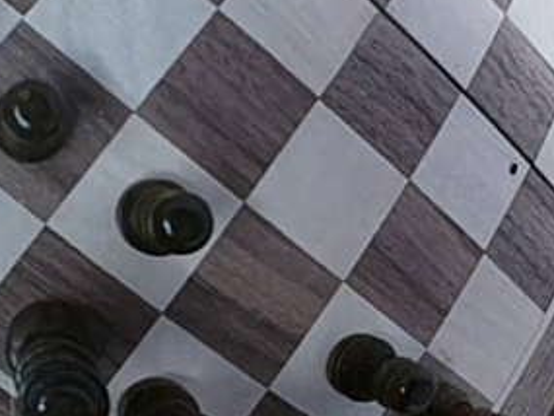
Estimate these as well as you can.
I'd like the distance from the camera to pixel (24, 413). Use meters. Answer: 0.085 meters or so.
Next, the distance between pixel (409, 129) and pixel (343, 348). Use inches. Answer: Best guess: 2.2 inches.
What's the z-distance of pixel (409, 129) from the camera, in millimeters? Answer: Roughly 159 millimeters from the viewpoint.
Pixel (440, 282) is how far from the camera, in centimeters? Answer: I'd estimate 16.3 centimeters.
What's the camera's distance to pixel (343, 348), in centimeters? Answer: It's roughly 14.8 centimeters from the lens.
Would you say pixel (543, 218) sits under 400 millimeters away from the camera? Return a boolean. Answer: true
